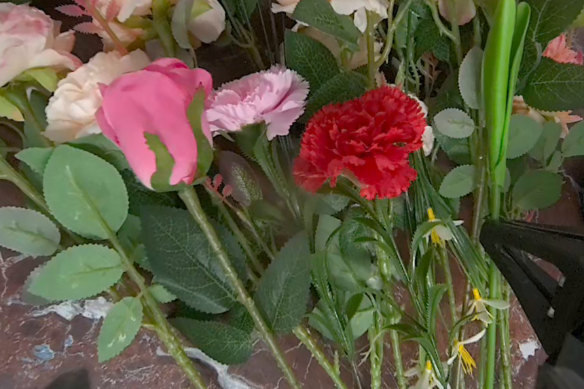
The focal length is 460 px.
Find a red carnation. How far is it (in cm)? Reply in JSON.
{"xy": [364, 134], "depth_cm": 22.9}
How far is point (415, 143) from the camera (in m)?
0.232
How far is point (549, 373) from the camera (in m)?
0.090
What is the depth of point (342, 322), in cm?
29.7
